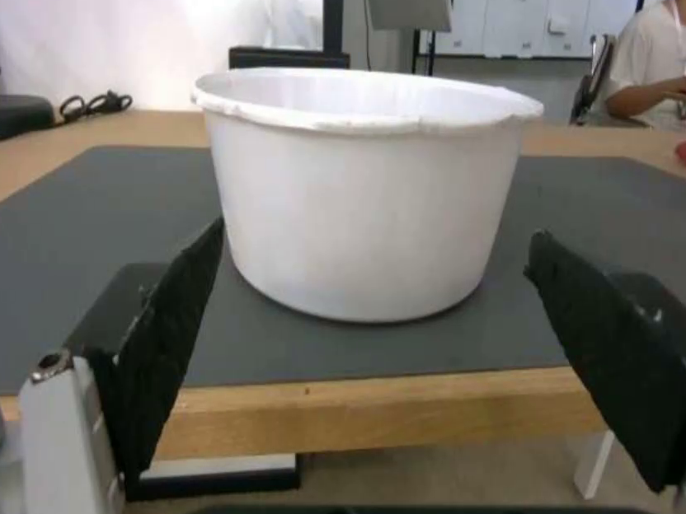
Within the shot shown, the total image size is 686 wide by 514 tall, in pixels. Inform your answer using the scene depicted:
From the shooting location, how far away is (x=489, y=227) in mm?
252

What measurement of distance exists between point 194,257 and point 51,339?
16.5 centimetres

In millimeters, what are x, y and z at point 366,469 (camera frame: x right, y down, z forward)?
(69, 464, 1170)

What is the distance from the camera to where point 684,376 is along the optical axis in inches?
2.91

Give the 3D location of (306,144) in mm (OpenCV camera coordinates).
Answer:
(-18, -43, 200)

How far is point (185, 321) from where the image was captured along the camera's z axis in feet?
0.351

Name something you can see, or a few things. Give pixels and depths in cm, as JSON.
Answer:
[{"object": "bowl", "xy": [365, 194], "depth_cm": 21.2}]

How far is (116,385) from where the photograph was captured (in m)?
0.078

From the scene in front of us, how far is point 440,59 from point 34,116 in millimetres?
2708

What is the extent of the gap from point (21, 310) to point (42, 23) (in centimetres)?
69.0

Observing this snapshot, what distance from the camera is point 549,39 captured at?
9.207 feet

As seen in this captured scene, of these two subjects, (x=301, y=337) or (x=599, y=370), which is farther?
(x=301, y=337)

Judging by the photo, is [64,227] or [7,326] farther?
[64,227]

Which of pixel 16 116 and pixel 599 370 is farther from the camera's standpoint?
pixel 16 116

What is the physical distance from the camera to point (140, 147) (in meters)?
0.534

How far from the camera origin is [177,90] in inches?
30.57

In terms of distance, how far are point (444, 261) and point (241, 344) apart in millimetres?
124

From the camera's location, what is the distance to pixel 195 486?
3.571 ft
